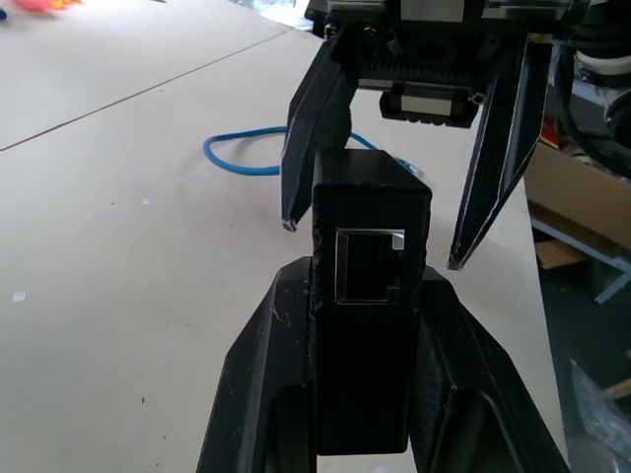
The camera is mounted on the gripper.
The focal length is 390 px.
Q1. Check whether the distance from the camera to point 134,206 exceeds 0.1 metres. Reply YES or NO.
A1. YES

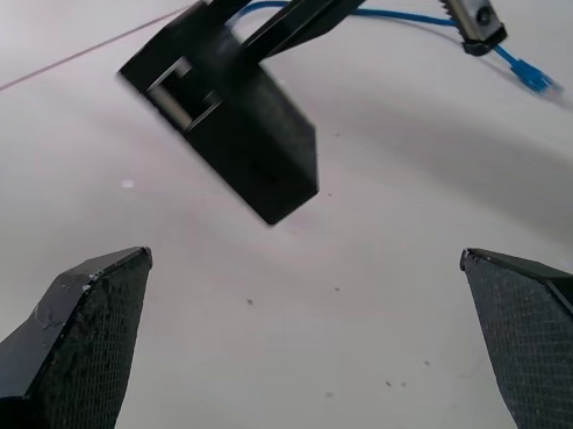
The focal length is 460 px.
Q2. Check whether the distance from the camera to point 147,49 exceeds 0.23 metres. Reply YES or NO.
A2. NO

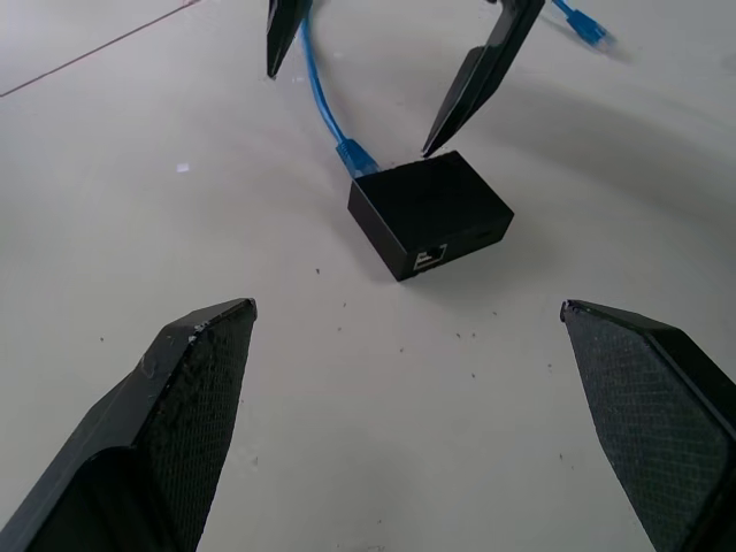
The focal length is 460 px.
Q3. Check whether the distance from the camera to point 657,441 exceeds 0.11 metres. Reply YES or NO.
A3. NO

